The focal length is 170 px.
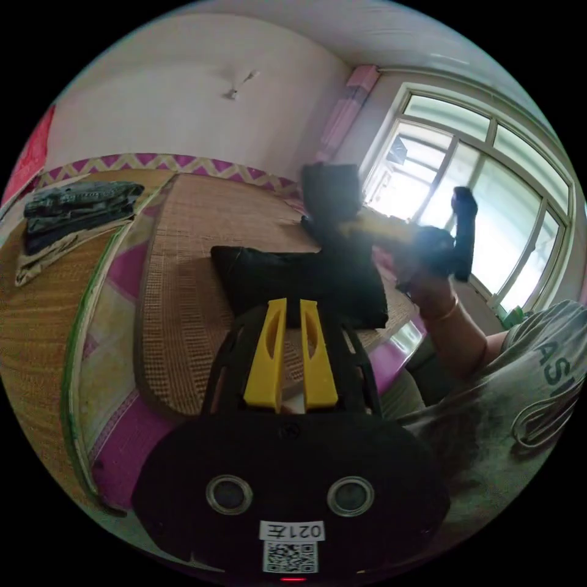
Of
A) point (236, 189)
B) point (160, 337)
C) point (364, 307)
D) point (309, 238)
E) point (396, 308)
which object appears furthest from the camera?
point (236, 189)

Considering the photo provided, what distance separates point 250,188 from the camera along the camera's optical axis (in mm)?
1378

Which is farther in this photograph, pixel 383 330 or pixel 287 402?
pixel 383 330

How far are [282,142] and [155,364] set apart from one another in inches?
84.62

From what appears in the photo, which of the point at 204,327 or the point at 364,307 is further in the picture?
the point at 364,307

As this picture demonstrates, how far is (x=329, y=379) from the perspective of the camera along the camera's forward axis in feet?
0.226

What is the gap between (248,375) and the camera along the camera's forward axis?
0.070 m

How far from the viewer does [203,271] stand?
313 millimetres

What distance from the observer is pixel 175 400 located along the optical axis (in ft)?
0.465

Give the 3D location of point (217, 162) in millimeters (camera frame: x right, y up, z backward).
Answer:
(-769, 1314, -1277)

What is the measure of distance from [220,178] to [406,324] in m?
1.873

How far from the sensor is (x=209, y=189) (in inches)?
34.27

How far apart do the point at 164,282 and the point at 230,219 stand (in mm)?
427

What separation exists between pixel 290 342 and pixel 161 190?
3.215ft

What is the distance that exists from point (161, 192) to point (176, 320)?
2.751 ft

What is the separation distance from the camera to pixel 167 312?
0.214m

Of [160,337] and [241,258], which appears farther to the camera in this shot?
[241,258]

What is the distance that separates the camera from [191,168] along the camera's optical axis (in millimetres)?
1180

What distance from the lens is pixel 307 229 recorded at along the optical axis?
0.804 m

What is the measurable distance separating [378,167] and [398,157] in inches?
21.83

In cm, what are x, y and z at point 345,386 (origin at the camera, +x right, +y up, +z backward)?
(2.1, -3.7, -6.5)

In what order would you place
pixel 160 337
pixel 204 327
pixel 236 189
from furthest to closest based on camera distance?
1. pixel 236 189
2. pixel 204 327
3. pixel 160 337

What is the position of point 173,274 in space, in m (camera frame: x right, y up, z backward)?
(-0.225, 0.043, -0.271)
